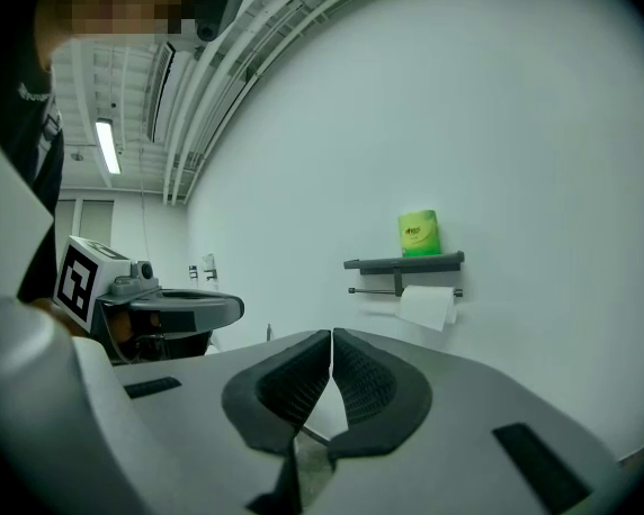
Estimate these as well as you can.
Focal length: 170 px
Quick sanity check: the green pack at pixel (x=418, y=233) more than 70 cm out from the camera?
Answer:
no
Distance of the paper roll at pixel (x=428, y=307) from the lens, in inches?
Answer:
The camera is separated from the paper roll at pixel (x=428, y=307) by 12.5 in.
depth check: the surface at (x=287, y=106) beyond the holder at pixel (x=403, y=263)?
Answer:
yes
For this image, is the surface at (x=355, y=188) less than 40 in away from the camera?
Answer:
yes
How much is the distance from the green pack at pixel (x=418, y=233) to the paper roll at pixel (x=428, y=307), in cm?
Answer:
The segment joining the green pack at pixel (x=418, y=233) and the paper roll at pixel (x=428, y=307) has a length of 16.2 cm.
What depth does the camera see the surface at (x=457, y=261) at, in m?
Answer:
The camera is separated from the surface at (x=457, y=261) by 0.281 m.
